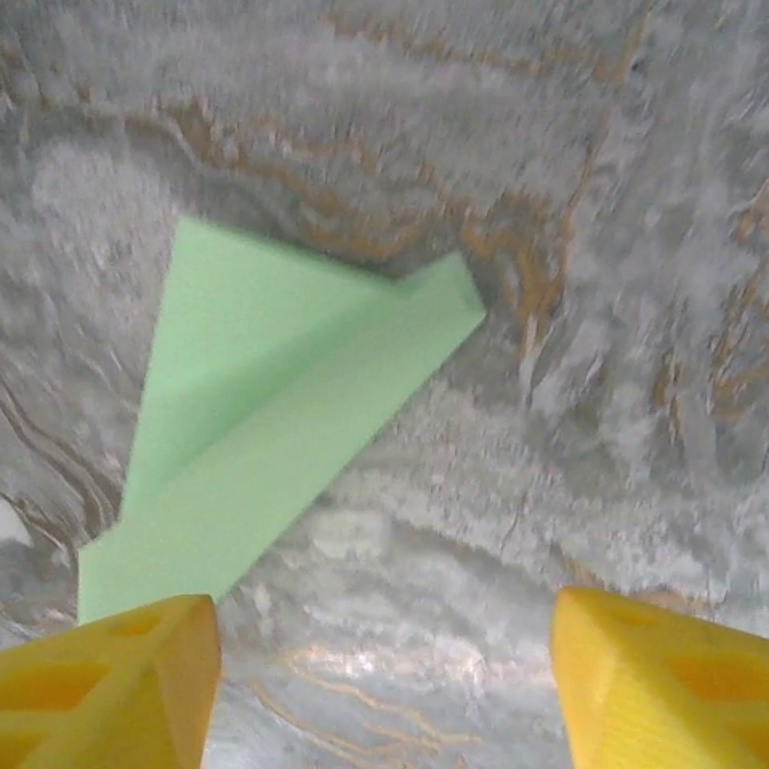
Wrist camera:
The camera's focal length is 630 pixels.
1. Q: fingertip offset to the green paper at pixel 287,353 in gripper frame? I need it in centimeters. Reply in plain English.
That's 2.6 cm left, 0.6 cm up and 9.1 cm forward.
